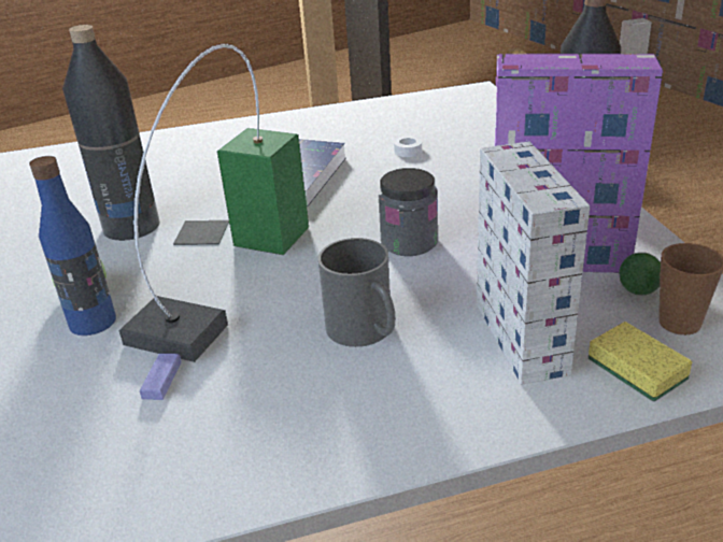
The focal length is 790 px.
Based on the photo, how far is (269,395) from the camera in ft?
2.963

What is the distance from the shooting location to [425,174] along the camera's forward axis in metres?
1.114

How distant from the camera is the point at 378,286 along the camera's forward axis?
2.990 feet

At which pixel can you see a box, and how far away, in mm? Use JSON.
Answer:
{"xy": [586, 134], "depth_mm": 962}

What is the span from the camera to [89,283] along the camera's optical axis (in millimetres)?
986

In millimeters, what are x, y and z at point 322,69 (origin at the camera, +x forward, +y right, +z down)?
(2390, -118, -612)

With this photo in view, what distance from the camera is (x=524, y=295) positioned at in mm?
827

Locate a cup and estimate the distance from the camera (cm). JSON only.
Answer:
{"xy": [688, 288], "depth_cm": 89.9}

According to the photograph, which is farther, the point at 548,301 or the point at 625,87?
the point at 625,87

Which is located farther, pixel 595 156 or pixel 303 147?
pixel 303 147

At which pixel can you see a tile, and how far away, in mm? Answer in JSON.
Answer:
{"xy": [201, 232], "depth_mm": 1220}

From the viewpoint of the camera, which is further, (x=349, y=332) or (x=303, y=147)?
(x=303, y=147)

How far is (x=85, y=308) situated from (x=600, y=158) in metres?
0.673

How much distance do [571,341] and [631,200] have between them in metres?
0.245

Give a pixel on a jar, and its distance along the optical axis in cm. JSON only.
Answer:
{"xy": [408, 211], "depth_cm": 108.5}

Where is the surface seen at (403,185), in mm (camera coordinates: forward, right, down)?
(1090, 59, -119)

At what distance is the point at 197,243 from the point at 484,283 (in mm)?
462

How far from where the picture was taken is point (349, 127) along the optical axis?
1540mm

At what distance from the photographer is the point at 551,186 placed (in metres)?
0.811

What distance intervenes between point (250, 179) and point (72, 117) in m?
0.267

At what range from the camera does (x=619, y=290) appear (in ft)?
3.378
